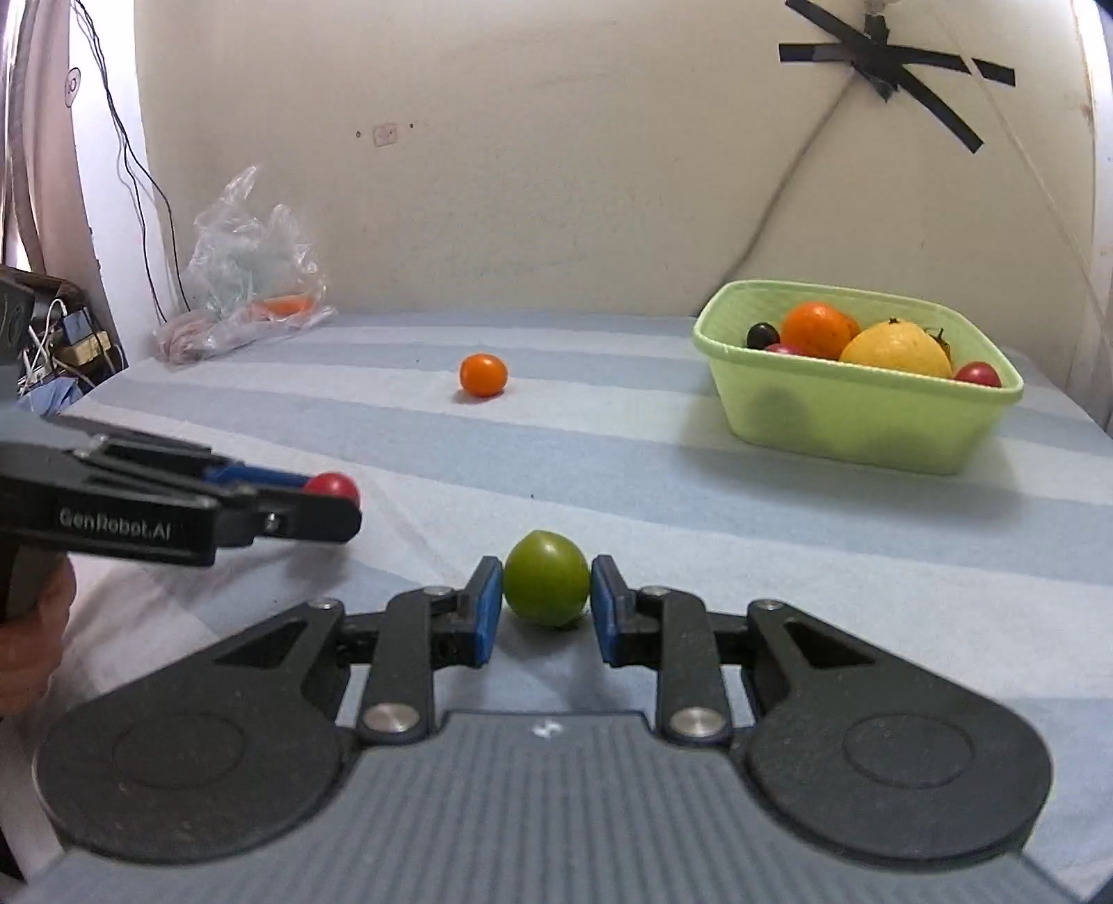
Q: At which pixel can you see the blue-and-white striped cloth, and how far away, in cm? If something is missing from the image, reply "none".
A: (x=625, y=445), 26.5 centimetres
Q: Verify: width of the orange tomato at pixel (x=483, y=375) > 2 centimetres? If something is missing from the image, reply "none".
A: yes
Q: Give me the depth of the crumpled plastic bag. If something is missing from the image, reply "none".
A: The crumpled plastic bag sits about 59.6 centimetres away.
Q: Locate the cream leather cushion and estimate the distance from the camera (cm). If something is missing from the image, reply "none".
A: none
